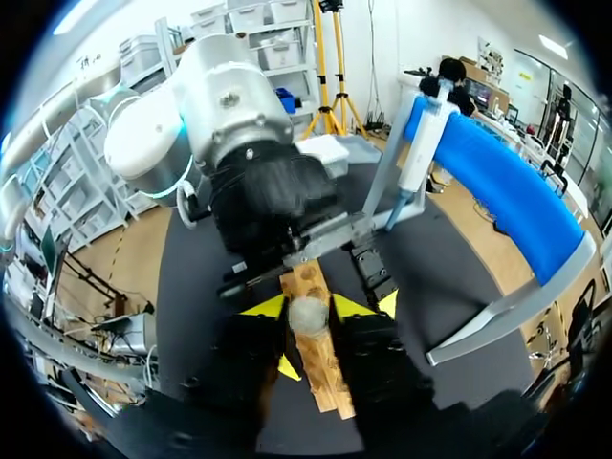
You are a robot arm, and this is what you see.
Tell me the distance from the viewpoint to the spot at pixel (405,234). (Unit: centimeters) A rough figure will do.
About 38 cm from the camera.

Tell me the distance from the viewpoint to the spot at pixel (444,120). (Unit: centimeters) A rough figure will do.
About 16 cm from the camera.

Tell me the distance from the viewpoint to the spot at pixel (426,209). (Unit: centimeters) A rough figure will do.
About 41 cm from the camera.

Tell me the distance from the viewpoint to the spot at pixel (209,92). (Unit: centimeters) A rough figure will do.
About 13 cm from the camera.

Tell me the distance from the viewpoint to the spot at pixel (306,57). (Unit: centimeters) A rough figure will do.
About 152 cm from the camera.

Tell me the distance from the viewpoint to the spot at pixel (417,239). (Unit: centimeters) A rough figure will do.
About 37 cm from the camera.

